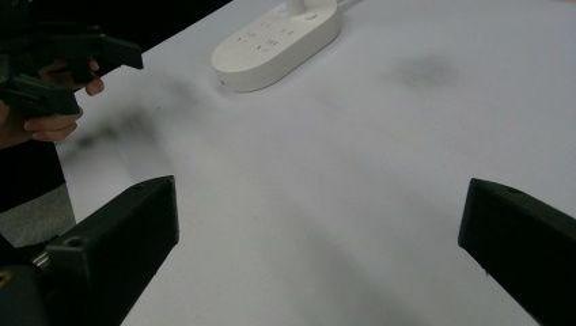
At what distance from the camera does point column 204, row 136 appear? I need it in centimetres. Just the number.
31.9
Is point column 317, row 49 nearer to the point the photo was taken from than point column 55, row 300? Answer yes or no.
no
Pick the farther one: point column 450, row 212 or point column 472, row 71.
point column 472, row 71
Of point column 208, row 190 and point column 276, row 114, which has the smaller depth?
point column 208, row 190
